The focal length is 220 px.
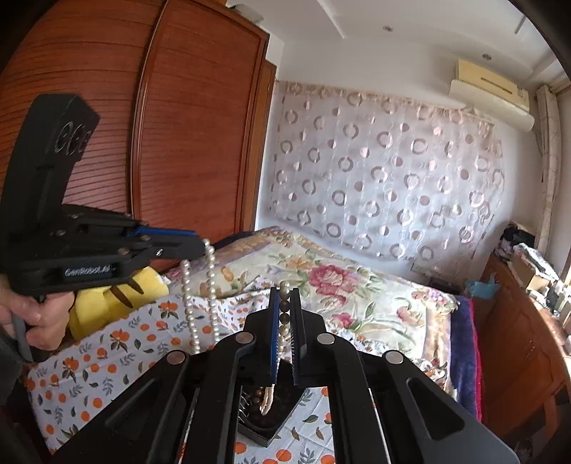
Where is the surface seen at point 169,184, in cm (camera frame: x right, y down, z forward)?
(-52.2, -25.8, 88.6)

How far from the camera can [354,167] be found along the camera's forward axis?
6.030ft

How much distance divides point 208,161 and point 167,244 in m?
1.047

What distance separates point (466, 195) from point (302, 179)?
5.158 feet

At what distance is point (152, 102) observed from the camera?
2.093 ft

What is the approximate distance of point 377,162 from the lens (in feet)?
5.645

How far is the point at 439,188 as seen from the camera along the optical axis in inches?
58.63

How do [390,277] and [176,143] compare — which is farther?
[390,277]

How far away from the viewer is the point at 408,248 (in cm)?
178.0

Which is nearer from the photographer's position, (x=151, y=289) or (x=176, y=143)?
(x=151, y=289)

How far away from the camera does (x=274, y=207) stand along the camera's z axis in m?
2.360

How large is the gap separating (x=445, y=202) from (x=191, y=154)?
6.249 ft

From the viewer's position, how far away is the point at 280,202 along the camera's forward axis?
91.07 inches

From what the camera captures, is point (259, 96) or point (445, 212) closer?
point (259, 96)

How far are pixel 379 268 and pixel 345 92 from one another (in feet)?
5.584

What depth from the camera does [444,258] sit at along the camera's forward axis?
158.7cm

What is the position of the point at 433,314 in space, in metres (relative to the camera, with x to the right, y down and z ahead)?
(0.771, 0.381, 0.899)

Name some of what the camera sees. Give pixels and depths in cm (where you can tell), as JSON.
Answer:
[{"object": "thinner bead necklace", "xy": [284, 318]}, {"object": "wooden wardrobe", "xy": [178, 143], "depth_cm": 84.5}, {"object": "black tray", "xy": [268, 434]}, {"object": "pearl necklace", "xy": [211, 289]}]
